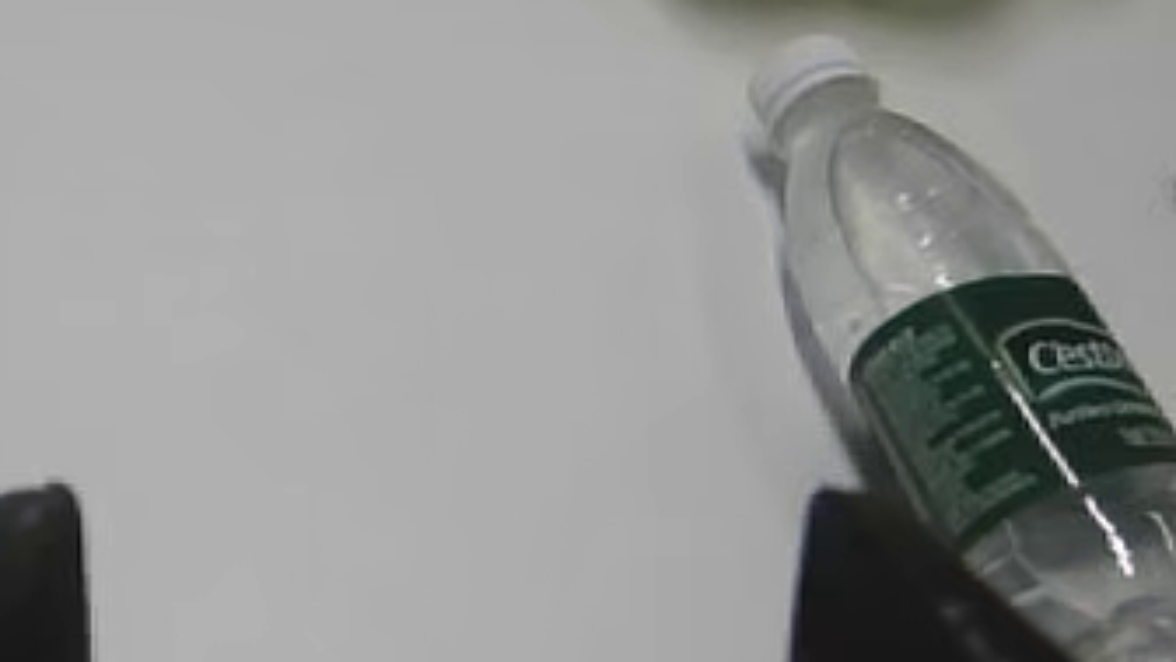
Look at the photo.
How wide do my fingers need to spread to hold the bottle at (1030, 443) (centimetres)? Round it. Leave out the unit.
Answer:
6
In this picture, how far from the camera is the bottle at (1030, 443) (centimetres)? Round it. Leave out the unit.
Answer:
36
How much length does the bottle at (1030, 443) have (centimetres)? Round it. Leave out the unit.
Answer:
17
